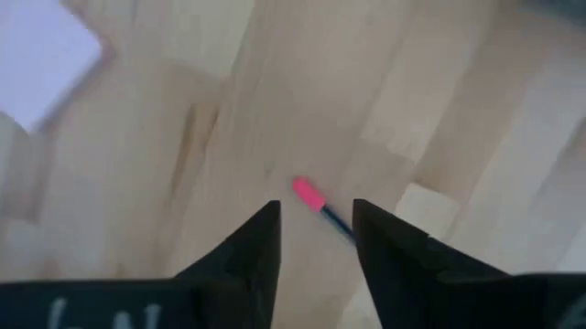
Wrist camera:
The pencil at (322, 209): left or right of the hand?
right
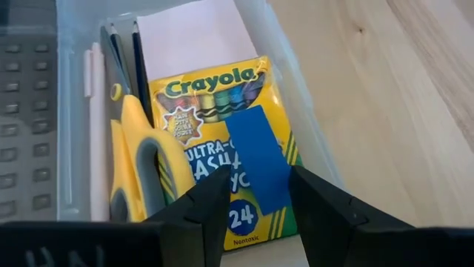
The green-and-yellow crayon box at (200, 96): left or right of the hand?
left
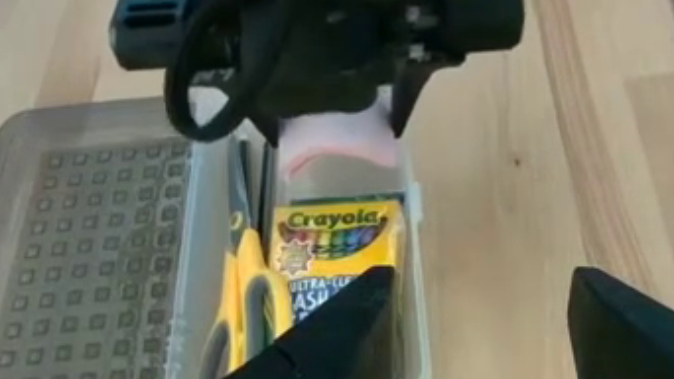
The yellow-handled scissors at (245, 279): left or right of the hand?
left
